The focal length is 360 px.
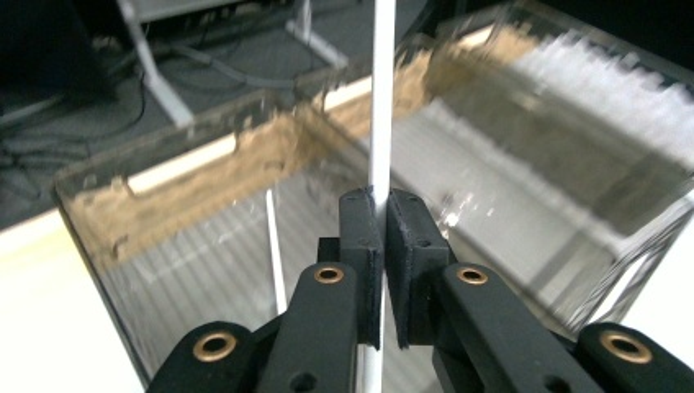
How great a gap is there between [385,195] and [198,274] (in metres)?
0.20

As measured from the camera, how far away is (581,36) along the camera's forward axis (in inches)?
15.61

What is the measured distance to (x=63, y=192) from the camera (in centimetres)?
21.3

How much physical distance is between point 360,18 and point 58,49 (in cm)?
140.4

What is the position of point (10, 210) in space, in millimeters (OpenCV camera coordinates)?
(-1004, 40, 1053)

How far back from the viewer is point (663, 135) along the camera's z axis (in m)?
0.37

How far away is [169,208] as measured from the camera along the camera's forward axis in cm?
28.2

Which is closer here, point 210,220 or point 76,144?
point 210,220

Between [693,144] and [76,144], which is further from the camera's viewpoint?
[76,144]

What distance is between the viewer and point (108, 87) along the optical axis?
116.2 centimetres

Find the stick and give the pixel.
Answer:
[378,99]

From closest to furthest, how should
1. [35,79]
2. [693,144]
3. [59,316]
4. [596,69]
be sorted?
1. [59,316]
2. [693,144]
3. [596,69]
4. [35,79]

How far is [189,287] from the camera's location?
0.25 m

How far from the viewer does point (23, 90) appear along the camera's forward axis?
3.913 ft

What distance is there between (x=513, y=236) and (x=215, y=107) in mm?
1344

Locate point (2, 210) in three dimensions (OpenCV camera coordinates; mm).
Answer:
(-1024, 40, 1049)

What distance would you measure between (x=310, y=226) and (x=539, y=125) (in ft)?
0.72

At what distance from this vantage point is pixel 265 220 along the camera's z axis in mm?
292
